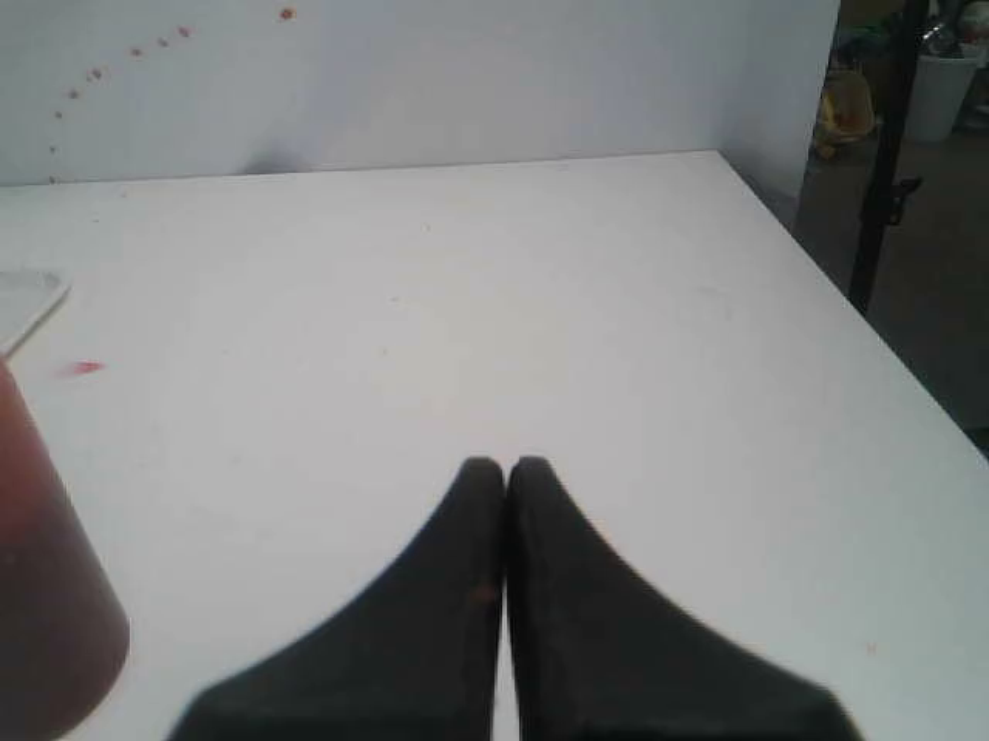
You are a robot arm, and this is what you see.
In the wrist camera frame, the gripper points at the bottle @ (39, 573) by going down.
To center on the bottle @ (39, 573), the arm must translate left.
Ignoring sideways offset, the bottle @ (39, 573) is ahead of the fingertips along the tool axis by 4.2 inches.
